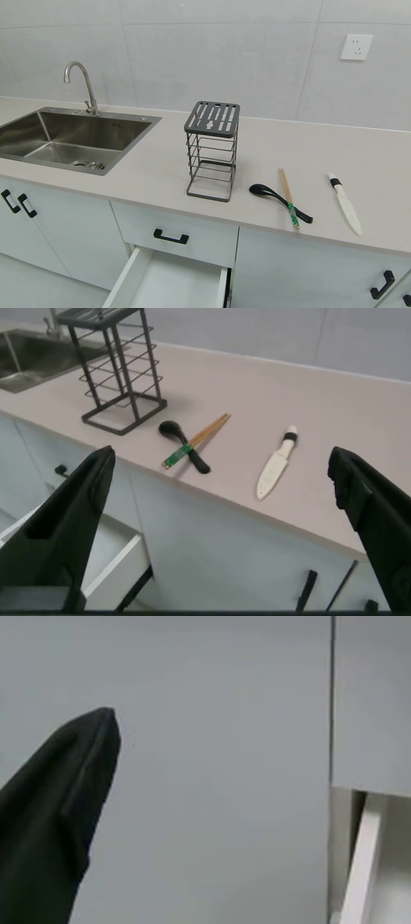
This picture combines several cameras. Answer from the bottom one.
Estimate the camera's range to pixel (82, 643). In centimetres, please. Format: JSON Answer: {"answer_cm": 58}
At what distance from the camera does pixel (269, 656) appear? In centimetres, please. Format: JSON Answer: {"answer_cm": 52}
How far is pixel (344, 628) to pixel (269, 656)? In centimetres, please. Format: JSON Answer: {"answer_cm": 7}
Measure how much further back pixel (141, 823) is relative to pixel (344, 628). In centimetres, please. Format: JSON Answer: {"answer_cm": 24}
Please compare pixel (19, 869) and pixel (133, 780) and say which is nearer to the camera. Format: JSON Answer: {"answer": "pixel (19, 869)"}
